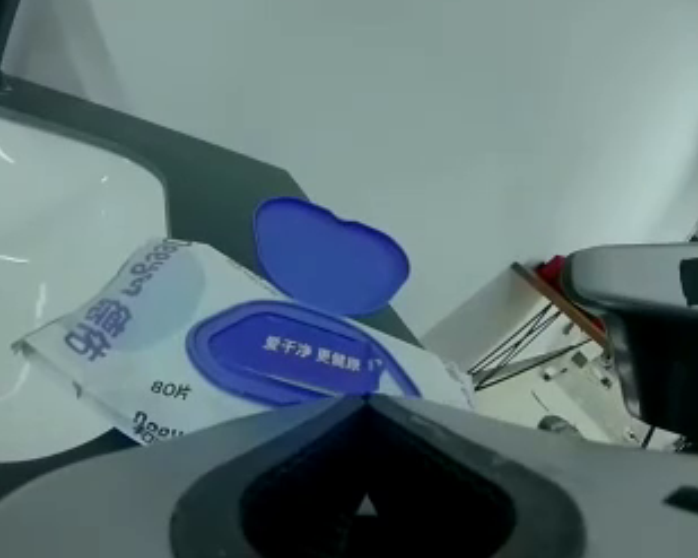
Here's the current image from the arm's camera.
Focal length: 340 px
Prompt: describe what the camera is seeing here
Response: A white and blue soft pack with Chinese text and its blue lid flipped up sits in front of a dark gripper, with a glossy white surface to the left, a plain pale wall behind and some clutter at the right.

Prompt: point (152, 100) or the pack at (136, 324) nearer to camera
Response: The pack at (136, 324)

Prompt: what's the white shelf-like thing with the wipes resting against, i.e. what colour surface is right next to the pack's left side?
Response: A glossy white surface

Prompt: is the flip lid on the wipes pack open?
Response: Yes, it's open

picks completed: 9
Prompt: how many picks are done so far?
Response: 9 picks

